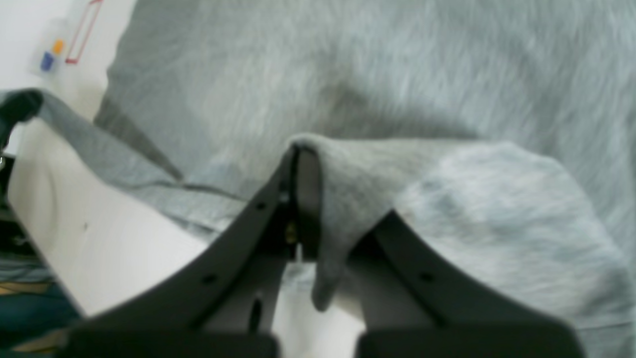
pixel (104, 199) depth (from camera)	39.8 cm.
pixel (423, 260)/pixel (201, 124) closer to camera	Pixel (423, 260).
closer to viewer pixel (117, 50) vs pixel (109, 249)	Pixel (109, 249).
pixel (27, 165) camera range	57.3 cm.
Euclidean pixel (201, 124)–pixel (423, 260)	32.8 cm.
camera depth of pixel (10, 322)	72.3 cm.
